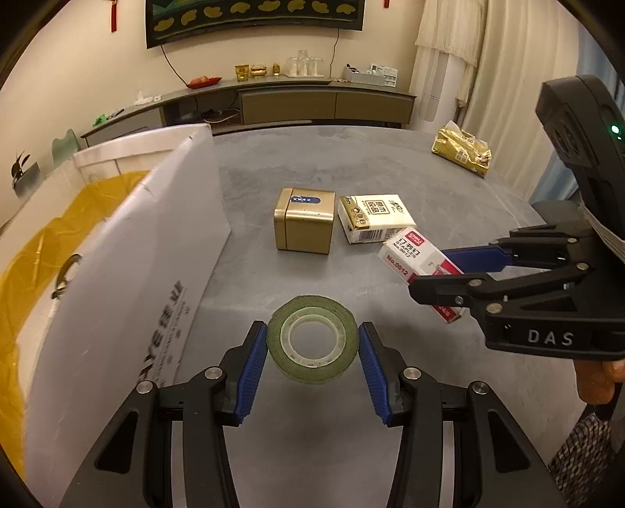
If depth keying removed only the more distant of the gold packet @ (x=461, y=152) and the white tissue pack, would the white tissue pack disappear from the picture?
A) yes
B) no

B)

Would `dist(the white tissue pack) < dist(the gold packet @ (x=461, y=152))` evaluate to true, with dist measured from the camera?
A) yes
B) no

A)

